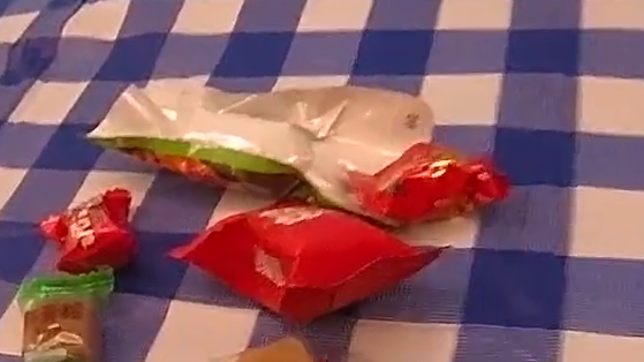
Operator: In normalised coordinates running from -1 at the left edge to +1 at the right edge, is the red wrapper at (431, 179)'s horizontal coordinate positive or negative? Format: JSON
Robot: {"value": "positive"}
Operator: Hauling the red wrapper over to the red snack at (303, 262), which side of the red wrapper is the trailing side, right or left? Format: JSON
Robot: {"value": "right"}
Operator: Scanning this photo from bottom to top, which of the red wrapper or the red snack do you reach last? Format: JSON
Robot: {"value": "the red wrapper"}
